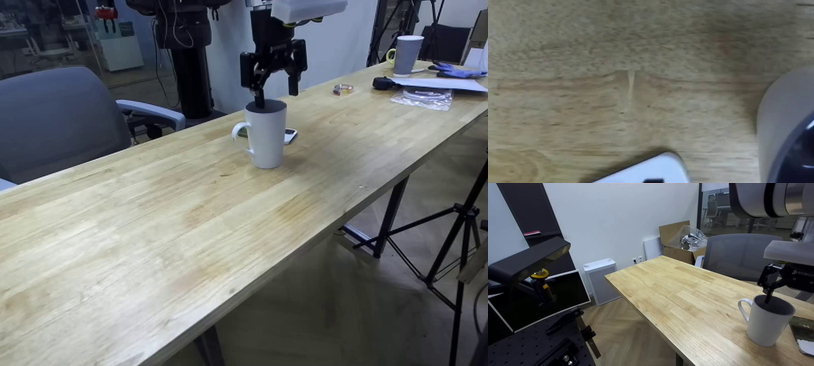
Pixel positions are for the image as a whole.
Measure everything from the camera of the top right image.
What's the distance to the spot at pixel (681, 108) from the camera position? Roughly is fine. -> Roughly 28cm from the viewpoint.
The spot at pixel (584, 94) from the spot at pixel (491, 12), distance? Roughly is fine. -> Roughly 7cm.
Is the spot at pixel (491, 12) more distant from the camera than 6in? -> yes
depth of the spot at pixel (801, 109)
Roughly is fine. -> I'd estimate 16cm.
